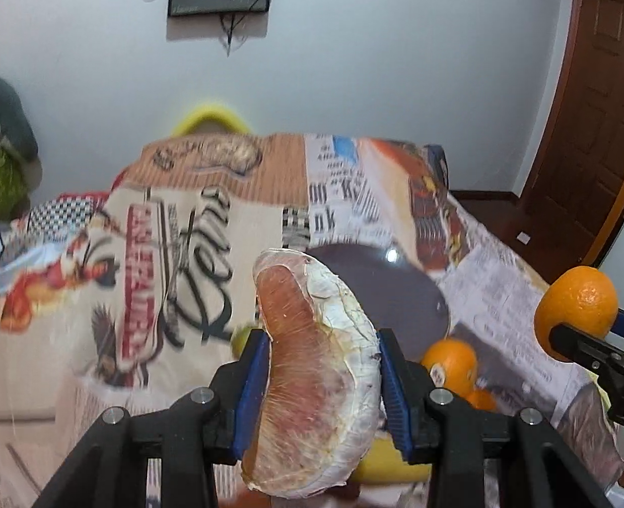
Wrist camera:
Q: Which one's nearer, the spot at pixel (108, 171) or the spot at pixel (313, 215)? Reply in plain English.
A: Comparing the spot at pixel (108, 171) and the spot at pixel (313, 215), the smaller distance from the camera belongs to the spot at pixel (313, 215).
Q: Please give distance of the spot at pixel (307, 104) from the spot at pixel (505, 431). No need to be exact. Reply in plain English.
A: Going straight from the spot at pixel (307, 104) to the spot at pixel (505, 431) covers 1.42m.
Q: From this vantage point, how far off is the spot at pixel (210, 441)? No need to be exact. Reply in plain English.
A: The spot at pixel (210, 441) lies at roughly 0.06m from the camera.
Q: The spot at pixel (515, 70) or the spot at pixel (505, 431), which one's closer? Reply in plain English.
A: Looking at the spot at pixel (505, 431) and the spot at pixel (515, 70), what sits nearer the lens is the spot at pixel (505, 431).
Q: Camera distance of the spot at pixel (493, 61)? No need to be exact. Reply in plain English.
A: The spot at pixel (493, 61) has a depth from the camera of 1.30m.
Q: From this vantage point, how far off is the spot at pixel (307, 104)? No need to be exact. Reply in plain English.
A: The range from the camera to the spot at pixel (307, 104) is 1.28m.
